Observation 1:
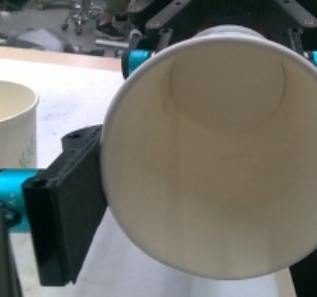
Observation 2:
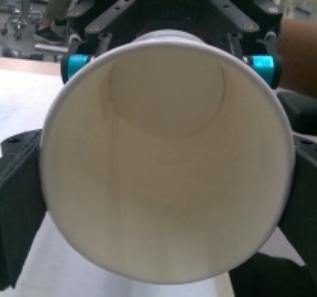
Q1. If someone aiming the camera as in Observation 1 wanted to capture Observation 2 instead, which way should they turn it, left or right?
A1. Right

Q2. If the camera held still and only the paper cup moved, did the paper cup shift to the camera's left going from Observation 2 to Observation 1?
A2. No

